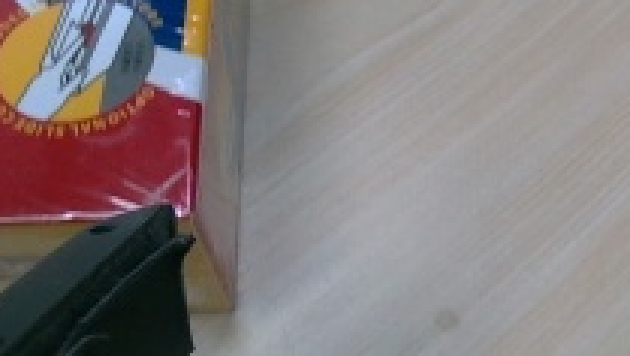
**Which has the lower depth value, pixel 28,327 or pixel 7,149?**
Pixel 28,327 is closer to the camera.

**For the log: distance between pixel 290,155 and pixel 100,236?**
Approximately 10.7 cm.

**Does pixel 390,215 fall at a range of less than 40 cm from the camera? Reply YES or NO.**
YES

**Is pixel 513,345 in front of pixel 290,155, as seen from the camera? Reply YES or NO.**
YES

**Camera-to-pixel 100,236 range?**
8.8 cm or so.

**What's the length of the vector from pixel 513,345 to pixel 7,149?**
Roughly 12.3 cm in a straight line.

